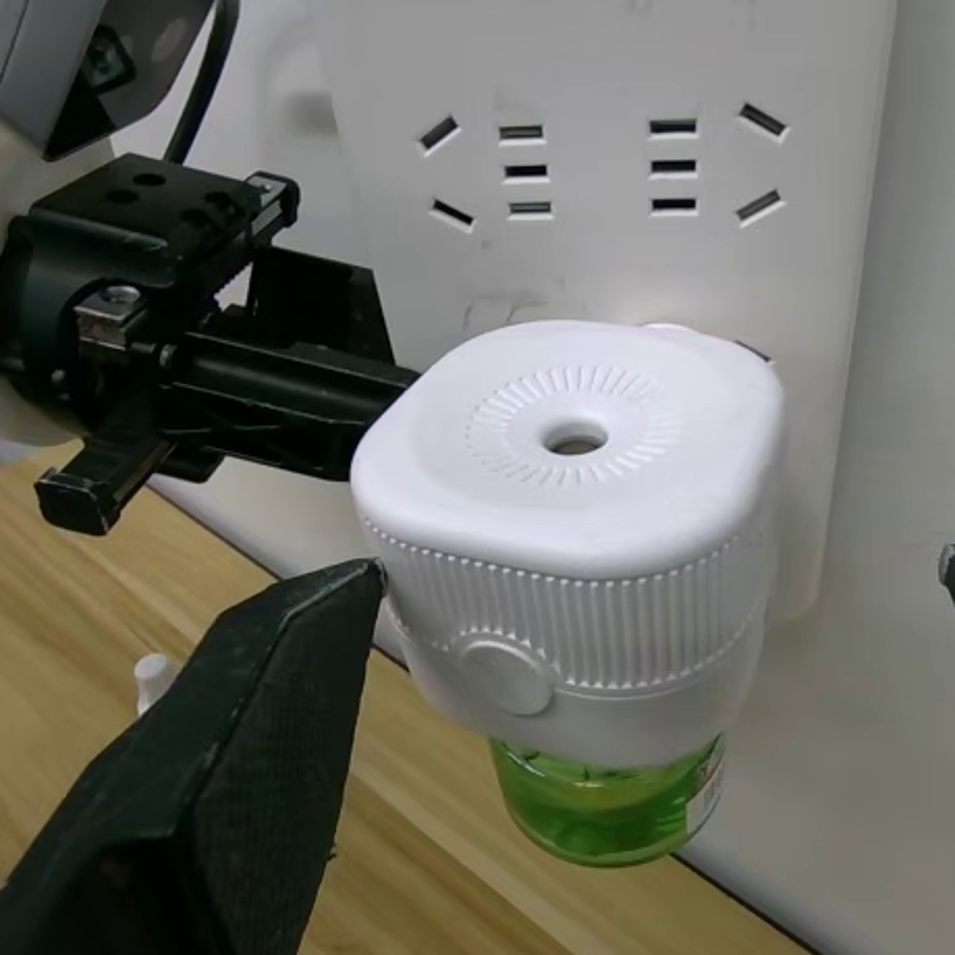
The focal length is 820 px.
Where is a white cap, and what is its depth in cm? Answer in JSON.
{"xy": [567, 488], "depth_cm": 10.0}
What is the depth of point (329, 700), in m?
0.083
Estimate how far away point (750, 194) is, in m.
0.131
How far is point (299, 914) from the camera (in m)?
0.074
